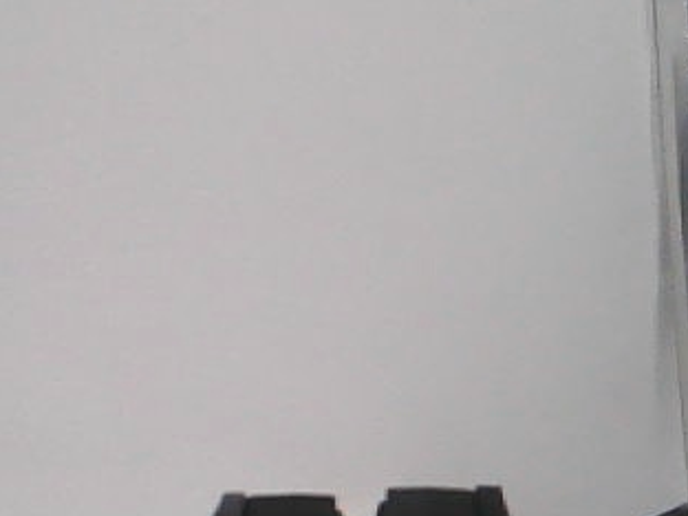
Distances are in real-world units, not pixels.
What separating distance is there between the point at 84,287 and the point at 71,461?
11.8 centimetres

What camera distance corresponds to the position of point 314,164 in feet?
2.591

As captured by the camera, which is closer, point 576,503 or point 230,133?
point 230,133

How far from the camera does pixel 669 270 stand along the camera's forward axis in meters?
0.980

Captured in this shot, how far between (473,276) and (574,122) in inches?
6.23

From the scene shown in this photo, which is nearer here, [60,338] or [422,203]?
[60,338]

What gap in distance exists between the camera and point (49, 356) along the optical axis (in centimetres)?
71.0

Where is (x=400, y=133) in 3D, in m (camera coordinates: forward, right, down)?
(0.822, 0.042, -0.094)

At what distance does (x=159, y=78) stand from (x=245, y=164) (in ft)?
0.275

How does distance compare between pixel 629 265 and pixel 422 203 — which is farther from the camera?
pixel 629 265

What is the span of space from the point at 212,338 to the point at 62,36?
22.6 centimetres

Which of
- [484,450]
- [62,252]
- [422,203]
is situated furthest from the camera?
[484,450]

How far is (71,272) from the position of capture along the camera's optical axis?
711 mm

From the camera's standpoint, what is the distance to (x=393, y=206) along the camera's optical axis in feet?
2.716

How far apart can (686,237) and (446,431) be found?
0.287 meters

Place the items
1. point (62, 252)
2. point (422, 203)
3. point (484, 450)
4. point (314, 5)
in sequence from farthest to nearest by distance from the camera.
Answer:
1. point (484, 450)
2. point (422, 203)
3. point (314, 5)
4. point (62, 252)

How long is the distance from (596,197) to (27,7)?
0.490 m

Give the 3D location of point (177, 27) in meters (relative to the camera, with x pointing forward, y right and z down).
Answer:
(0.727, -0.110, -0.152)

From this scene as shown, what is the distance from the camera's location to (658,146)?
3.131 ft

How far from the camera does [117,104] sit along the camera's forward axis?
713 millimetres

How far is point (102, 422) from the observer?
2.406 ft

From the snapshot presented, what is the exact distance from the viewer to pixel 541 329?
0.916m

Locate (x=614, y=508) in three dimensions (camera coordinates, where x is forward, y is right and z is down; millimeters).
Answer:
(985, 247, 230)
